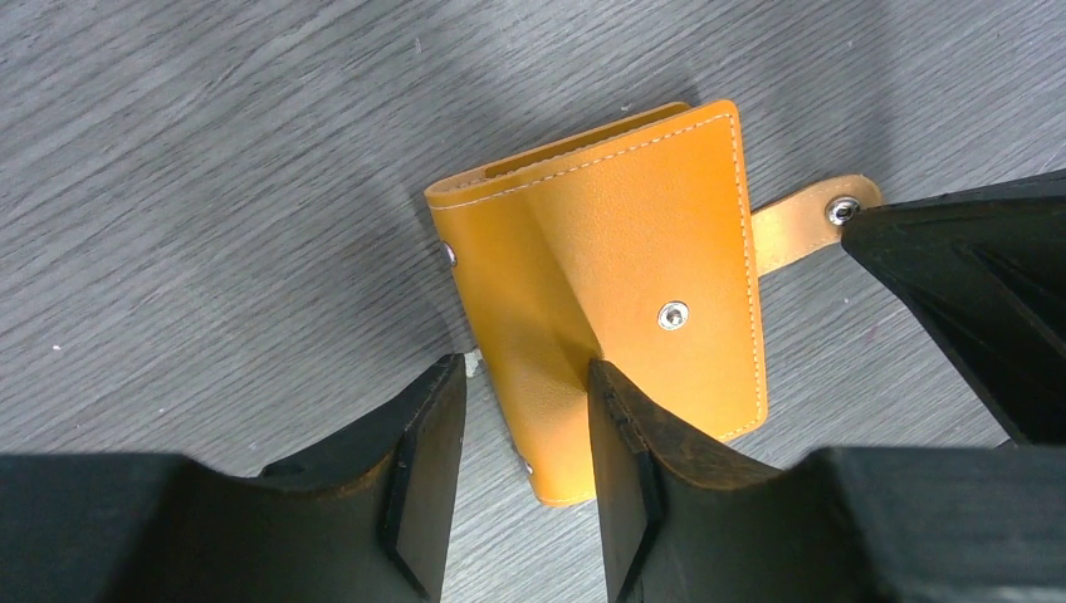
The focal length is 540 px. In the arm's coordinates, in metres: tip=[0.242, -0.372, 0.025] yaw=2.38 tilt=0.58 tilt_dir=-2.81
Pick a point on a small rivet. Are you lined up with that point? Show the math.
Small rivet: at (675, 310)
Going straight down, the gripper lands at: (521, 369)
Error right in the image ~ 0.041 m
Error up in the image ~ 0.016 m
Image right, in the arm's axes = (cos(yaw), sin(yaw)) = (cos(2.38), sin(2.38)) = (-0.724, 0.690)
Image up, in the arm's axes = (-sin(yaw), cos(yaw)) = (-0.690, -0.724)
Move = error right * image right + error up * image up = 0.041 * (-0.724, 0.690) + 0.016 * (-0.690, -0.724) = (-0.041, 0.017) m
Target = tip + move = (0.242, -0.372) + (-0.041, 0.017) = (0.201, -0.355) m
Length of the move = sqrt((-0.041)**2 + 0.017**2) = 0.044 m
Lined up (within 0.02 m)? 0.044 >= 0.02, so no
